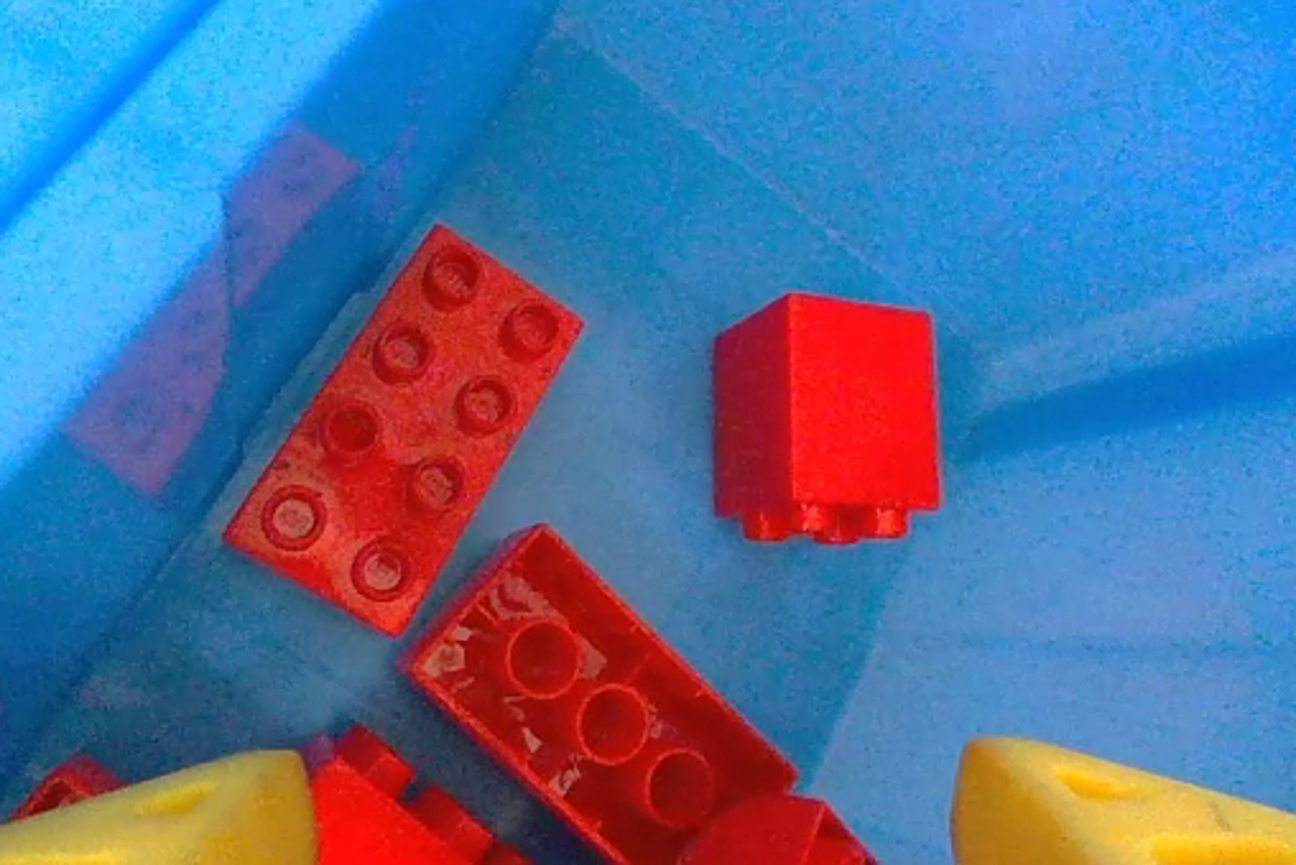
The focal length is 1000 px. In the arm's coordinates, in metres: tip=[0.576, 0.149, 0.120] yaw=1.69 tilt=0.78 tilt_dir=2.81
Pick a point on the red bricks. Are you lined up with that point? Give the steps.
Red bricks: pixel (825, 419)
Where the gripper would land if lowered vertically: (430, 738)
Gap right in the image: about 0.065 m
Gap up in the image: about 0.056 m
Image right, in the arm's axes = (cos(yaw), sin(yaw)) = (cos(1.69), sin(1.69)) = (-0.119, 0.993)
Image up, in the arm's axes = (-sin(yaw), cos(yaw)) = (-0.993, -0.119)
Move = gap right * image right + gap up * image up = 0.065 * (-0.119, 0.993) + 0.056 * (-0.993, -0.119) = (-0.063, 0.058) m
Goal = tip + move = (0.576, 0.149) + (-0.063, 0.058) = (0.513, 0.207) m
Distance to move = sqrt((-0.063)^2 + 0.058^2) = 0.086 m
Lined up (within 0.02 m)? 0.086 >= 0.02, so no
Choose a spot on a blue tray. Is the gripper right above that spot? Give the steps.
Blue tray: pixel (1029, 34)
Where the gripper would land if lowered vertically: (430, 738)
Gap right in the image: about 0.076 m
Gap up in the image: about 0.109 m
Image right, in the arm's axes = (cos(yaw), sin(yaw)) = (cos(1.69), sin(1.69)) = (-0.119, 0.993)
Image up, in the arm's axes = (-sin(yaw), cos(yaw)) = (-0.993, -0.119)
Move = gap right * image right + gap up * image up = 0.076 * (-0.119, 0.993) + 0.109 * (-0.993, -0.119) = (-0.117, 0.062) m
Goal = tip + move = (0.576, 0.149) + (-0.117, 0.062) = (0.459, 0.211) m
Distance to move = sqrt((-0.117)^2 + 0.062^2) = 0.132 m
Lined up (within 0.02 m)? 0.132 >= 0.02, so no
